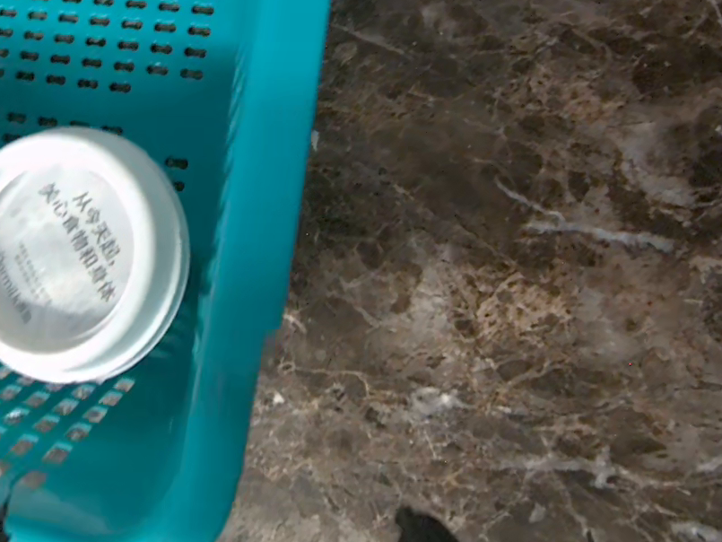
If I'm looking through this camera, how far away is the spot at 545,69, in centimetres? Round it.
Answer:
~25 centimetres
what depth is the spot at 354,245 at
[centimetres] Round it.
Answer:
~24 centimetres
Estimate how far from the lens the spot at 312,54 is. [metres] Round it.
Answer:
~0.14 metres
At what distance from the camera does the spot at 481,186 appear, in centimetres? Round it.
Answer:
~25 centimetres
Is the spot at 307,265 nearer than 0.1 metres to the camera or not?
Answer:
no
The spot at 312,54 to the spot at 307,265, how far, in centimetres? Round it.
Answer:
~11 centimetres
